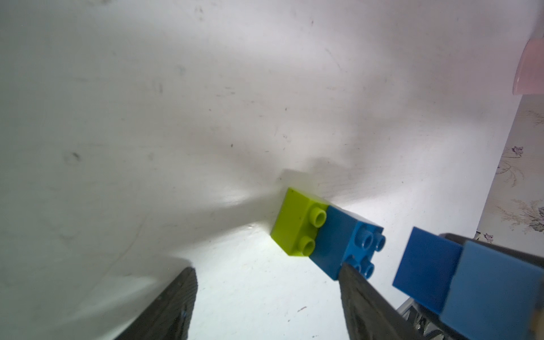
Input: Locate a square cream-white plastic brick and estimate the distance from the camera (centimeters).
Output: I can't find the square cream-white plastic brick in this picture.
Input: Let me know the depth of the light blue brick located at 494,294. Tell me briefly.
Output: It's about 7.1 cm away.
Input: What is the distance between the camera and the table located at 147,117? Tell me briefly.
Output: 6.9 cm, roughly.
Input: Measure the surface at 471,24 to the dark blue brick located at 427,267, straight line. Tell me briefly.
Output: Just about 24.3 cm.
